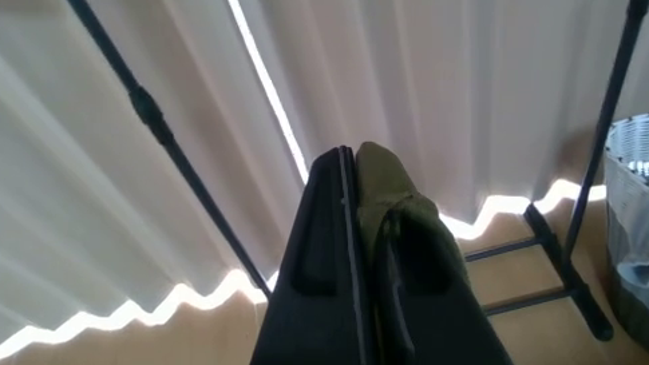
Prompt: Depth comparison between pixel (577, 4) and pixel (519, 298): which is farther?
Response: pixel (519, 298)

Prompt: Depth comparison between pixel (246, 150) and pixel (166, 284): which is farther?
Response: pixel (166, 284)

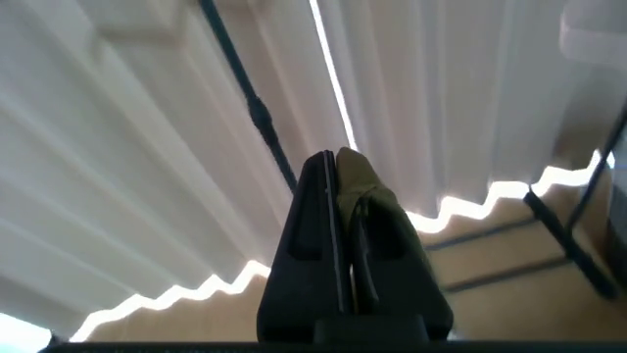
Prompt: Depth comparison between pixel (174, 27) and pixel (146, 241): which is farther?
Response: pixel (146, 241)

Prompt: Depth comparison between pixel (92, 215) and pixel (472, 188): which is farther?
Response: pixel (472, 188)

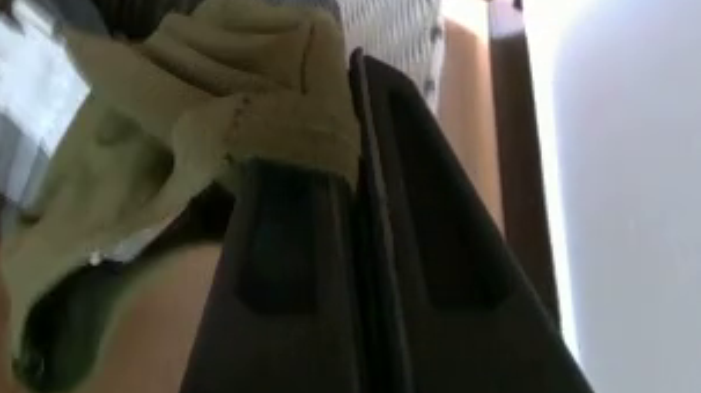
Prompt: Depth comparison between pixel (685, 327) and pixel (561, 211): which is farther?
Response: pixel (561, 211)

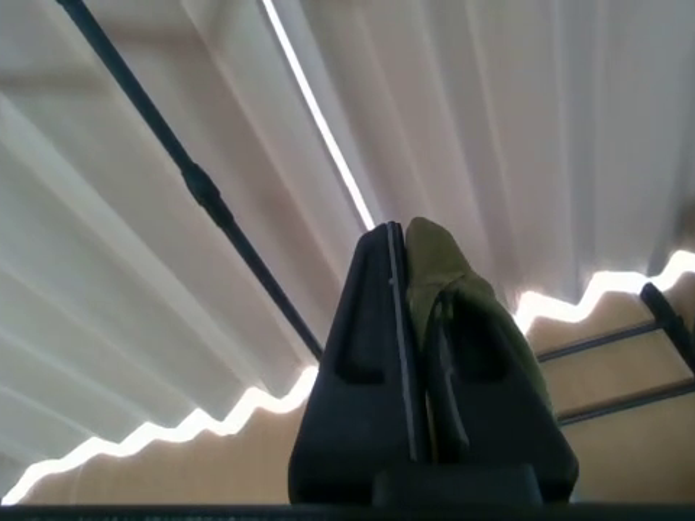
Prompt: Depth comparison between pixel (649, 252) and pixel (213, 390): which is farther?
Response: pixel (213, 390)

